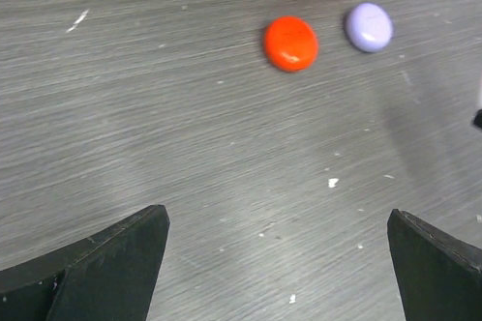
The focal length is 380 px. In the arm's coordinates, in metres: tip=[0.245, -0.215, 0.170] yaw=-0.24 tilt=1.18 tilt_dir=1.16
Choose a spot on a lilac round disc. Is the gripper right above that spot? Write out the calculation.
Lilac round disc: at (369, 22)
Where the gripper would land: (196, 241)
Gap right in the image ≈ 0.146 m
Gap up in the image ≈ 0.214 m
Image right, in the arm's axes = (cos(yaw), sin(yaw)) = (cos(-0.24), sin(-0.24)) = (0.971, -0.238)
Image up, in the arm's axes = (-sin(yaw), cos(yaw)) = (0.238, 0.971)
Move = gap right × image right + gap up × image up = 0.146 × (0.971, -0.238) + 0.214 × (0.238, 0.971) = (0.193, 0.173) m
Target = tip + move = (0.245, -0.215) + (0.193, 0.173) = (0.438, -0.042) m
Length of the move = √(0.193² + 0.173²) = 0.259 m
Lined up (within 0.02 m)? 0.259 ≥ 0.02, so no
